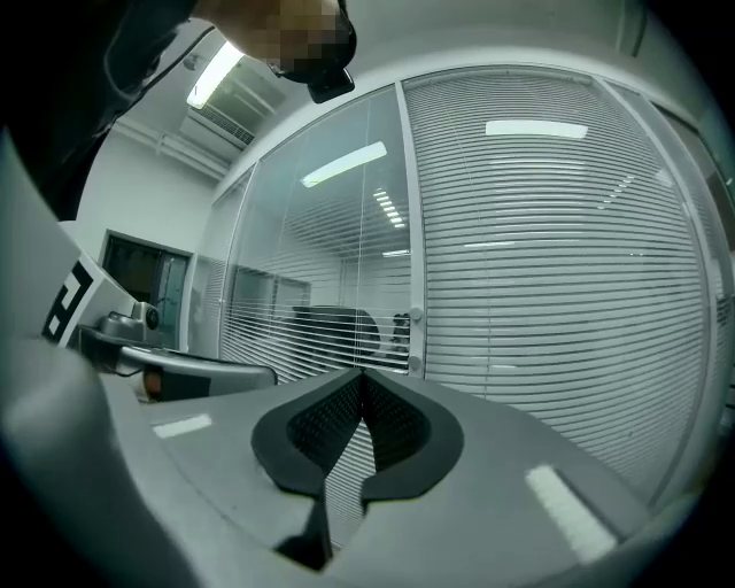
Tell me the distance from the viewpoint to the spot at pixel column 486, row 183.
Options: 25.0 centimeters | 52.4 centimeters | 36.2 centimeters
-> 36.2 centimeters
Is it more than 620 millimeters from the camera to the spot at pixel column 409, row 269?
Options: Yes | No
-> No
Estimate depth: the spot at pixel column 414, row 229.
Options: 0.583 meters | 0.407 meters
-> 0.407 meters
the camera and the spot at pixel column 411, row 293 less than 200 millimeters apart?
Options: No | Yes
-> No
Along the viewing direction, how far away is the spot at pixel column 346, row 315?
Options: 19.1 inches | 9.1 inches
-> 19.1 inches
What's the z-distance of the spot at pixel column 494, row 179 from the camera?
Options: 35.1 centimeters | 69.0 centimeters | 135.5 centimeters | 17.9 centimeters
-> 35.1 centimeters
